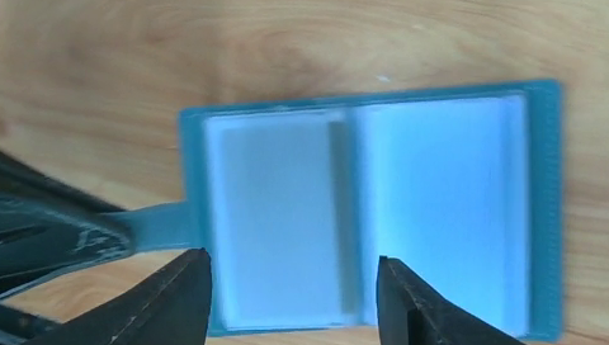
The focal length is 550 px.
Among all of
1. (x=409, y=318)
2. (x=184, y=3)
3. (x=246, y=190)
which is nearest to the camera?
(x=409, y=318)

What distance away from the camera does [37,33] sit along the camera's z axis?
30.8 cm

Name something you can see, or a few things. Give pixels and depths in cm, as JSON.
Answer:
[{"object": "card holder", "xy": [371, 208], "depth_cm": 22.9}]

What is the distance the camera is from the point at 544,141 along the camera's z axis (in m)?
0.20

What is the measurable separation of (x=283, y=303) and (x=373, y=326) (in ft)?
0.14

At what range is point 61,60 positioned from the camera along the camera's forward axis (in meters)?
0.30

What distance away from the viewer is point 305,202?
0.775 feet

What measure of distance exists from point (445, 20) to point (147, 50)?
0.15 metres

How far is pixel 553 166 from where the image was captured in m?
0.20

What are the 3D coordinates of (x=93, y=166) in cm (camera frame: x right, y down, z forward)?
(-11.7, -0.3, 30.4)

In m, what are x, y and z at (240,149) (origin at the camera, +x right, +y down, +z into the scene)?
(-0.028, -0.010, 0.237)

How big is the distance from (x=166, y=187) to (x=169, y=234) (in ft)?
0.19

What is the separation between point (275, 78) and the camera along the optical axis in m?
0.25

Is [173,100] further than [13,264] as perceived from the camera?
Yes

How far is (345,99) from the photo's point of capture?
0.23 m

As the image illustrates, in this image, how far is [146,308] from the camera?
0.326ft

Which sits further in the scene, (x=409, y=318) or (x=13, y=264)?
(x=13, y=264)
